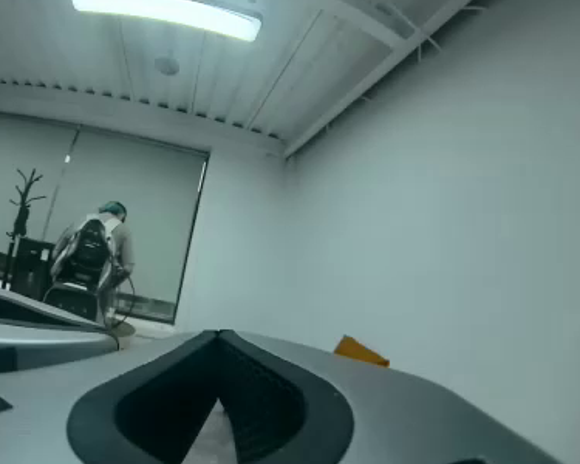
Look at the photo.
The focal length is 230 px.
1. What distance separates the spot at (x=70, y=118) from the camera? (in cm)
171.1 cm
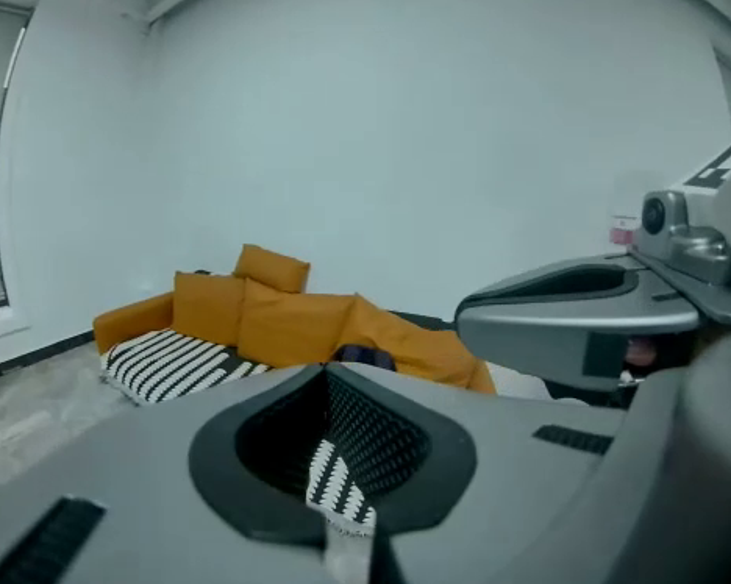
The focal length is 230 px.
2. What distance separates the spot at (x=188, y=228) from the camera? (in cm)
113.0 cm
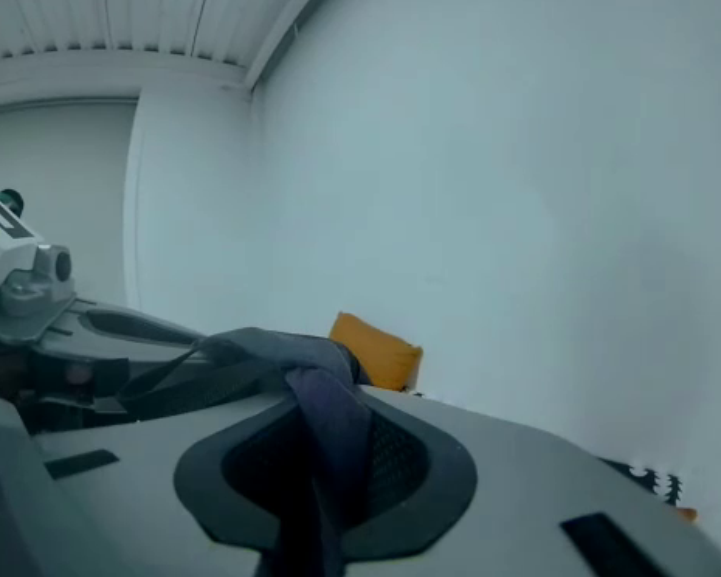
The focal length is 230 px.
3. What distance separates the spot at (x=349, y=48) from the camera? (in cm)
77.9 cm
